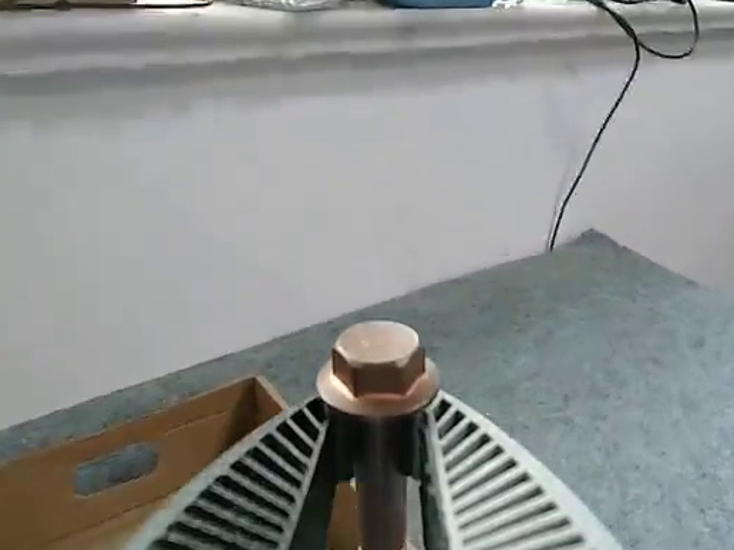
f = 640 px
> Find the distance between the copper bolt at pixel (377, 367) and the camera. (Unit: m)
~0.112 m.
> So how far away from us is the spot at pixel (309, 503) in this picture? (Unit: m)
~0.097 m.
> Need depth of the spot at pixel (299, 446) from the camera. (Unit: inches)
~4.3 in.
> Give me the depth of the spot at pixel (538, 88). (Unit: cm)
~62.1 cm.
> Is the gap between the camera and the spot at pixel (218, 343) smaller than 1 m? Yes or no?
Yes.
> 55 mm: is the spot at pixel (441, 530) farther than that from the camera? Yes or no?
Yes.
